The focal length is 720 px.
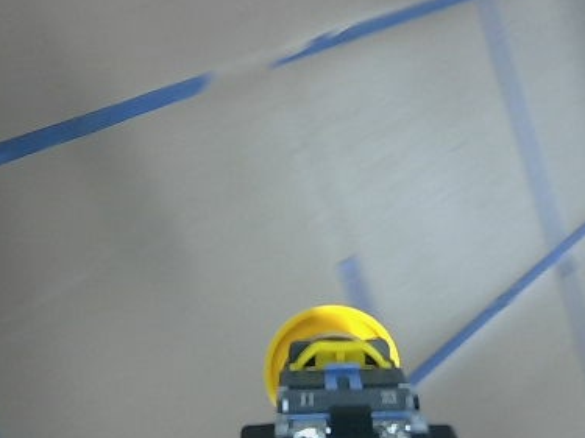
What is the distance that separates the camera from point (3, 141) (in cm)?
34.0

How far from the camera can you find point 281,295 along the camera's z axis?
0.436m

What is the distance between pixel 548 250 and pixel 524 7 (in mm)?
220

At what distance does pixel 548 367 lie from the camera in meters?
0.611

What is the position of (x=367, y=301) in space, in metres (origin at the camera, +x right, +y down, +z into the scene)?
(0.050, 0.055, 0.482)

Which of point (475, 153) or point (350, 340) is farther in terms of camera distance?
point (475, 153)

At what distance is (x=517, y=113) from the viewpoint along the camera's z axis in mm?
620

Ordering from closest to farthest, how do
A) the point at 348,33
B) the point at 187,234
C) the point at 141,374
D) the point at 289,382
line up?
the point at 289,382
the point at 141,374
the point at 187,234
the point at 348,33

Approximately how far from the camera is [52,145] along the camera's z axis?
0.355 meters

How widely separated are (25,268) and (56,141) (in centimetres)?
6.5

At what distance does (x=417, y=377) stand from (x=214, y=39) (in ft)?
0.874

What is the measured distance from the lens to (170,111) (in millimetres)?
400

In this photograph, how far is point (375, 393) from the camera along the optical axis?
148 millimetres

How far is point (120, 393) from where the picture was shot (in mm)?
364

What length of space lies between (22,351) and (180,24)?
7.80 inches

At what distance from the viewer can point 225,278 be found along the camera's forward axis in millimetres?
412

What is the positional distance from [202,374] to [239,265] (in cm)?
6.5

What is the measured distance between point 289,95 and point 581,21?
40.2cm

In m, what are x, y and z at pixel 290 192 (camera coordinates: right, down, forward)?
(-0.001, -0.017, 0.449)

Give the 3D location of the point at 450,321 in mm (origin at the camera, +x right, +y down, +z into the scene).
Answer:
(116, 76, 533)

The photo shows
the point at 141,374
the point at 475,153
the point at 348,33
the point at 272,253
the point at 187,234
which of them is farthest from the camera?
the point at 475,153

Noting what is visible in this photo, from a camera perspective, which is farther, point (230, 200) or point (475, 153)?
point (475, 153)

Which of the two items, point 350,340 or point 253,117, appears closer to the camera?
point 350,340
